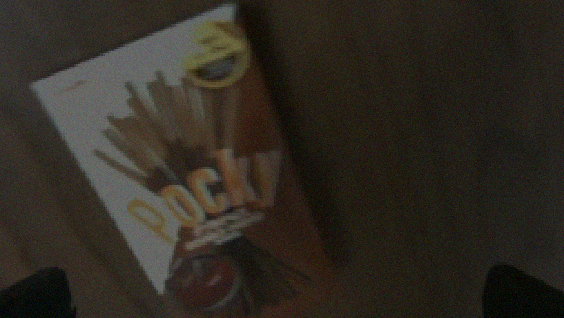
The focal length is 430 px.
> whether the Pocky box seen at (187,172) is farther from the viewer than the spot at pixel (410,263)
no
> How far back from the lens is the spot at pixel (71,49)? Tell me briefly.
Around 6.3 in.
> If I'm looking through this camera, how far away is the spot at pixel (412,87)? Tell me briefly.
Around 8.4 in.
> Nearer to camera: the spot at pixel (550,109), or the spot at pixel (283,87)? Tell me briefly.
Looks like the spot at pixel (283,87).
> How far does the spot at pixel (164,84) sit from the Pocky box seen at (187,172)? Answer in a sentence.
That's roughly 1.4 in.
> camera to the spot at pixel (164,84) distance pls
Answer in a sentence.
The spot at pixel (164,84) sits about 6.1 in away.
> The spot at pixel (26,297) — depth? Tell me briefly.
Roughly 3.1 in from the viewpoint.
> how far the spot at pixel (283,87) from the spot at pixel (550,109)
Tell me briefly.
Around 6.5 in, point to point.
